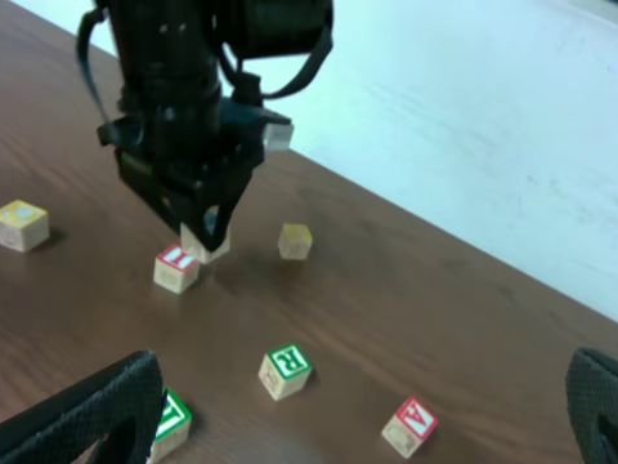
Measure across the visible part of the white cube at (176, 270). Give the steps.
Physical size ~ 4.1 cm
Edge pixels: (157, 256), (192, 283)
Apparent size = sqrt((192 - 157)**2 + (283 - 256)**2) = 44 px
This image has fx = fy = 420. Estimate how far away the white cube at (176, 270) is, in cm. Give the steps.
Depth = focal length * physical size / apparent size = 420 * 4.1 / 44 = 39.1 cm
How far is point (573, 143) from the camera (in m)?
0.60
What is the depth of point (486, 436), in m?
0.40
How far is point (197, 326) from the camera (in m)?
0.38
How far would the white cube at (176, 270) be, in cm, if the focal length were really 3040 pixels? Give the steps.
Depth = focal length * physical size / apparent size = 3040 * 4.1 / 44 = 283.3 cm
